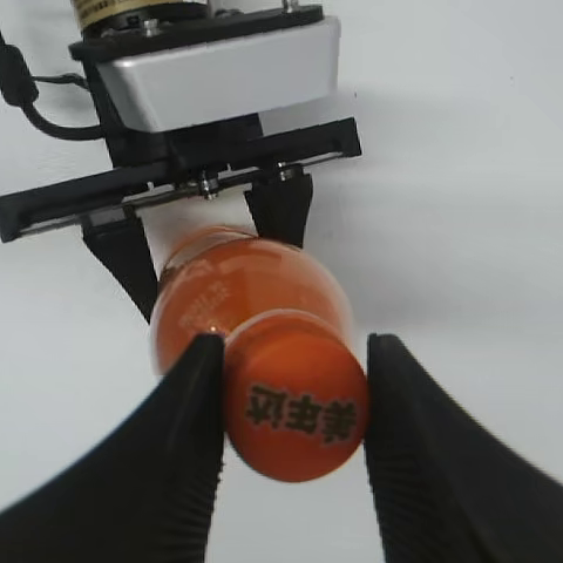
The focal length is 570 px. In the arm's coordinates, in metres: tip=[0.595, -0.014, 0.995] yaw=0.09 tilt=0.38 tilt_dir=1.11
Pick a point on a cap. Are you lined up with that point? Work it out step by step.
Cap: pixel (294, 408)
Where the gripper would land: (297, 380)
Gap right in the picture ≈ -0.004 m
Gap up in the picture ≈ -0.001 m
Picture right, in the arm's axes = (cos(yaw), sin(yaw)) = (cos(0.09), sin(0.09)) = (0.996, 0.090)
Picture up, in the arm's axes = (-sin(yaw), cos(yaw)) = (-0.090, 0.996)
Move = gap right × picture right + gap up × picture up = -0.004 × (0.996, 0.090) + (-0.001) × (-0.090, 0.996) = (-0.004, -0.001) m
Target = tip + move = (0.595, -0.014) + (-0.004, -0.001) = (0.591, -0.015) m
Distance to move = √((-0.004)² + (-0.001)²) = 0.004 m
Lined up (within 0.02 m)? 0.004 < 0.02, so yes
